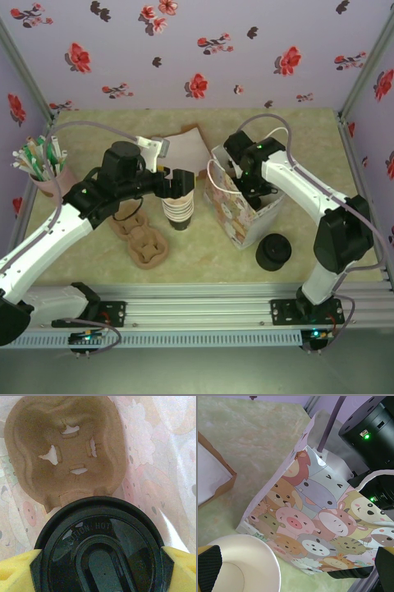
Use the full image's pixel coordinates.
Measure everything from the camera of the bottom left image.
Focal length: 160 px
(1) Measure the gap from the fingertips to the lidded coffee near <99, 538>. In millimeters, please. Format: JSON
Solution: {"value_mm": 15}
